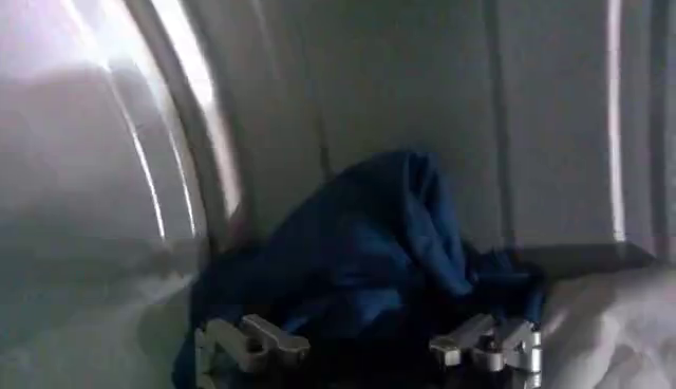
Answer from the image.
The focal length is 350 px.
the spot at pixel (671, 139) camera depth (centimetres) = 20
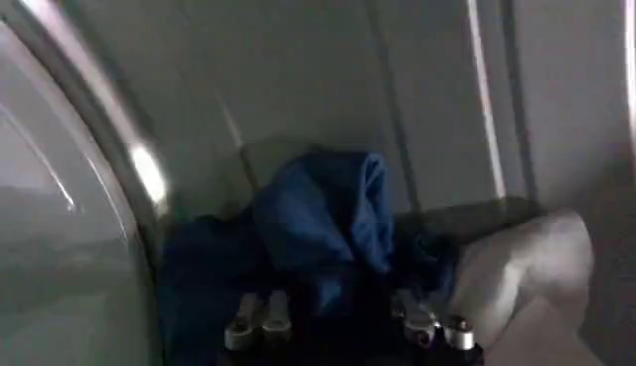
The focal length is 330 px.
the spot at pixel (633, 237) camera depth (centimetres) = 22
